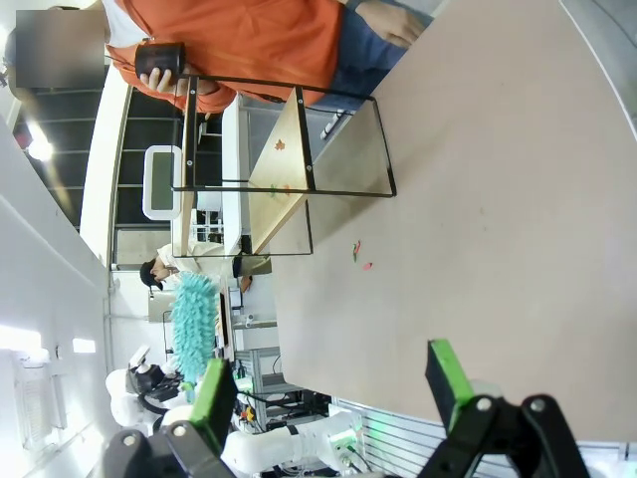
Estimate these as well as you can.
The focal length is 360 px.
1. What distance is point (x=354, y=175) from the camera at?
approx. 72.8 centimeters
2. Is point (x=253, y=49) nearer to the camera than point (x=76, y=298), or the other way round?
point (x=253, y=49)
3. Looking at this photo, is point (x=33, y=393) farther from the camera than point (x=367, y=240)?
yes
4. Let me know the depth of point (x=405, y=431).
approx. 78.1 centimeters
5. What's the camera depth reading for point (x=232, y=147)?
approx. 213.8 centimeters
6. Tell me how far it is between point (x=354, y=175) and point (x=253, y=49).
approx. 34.6 centimeters
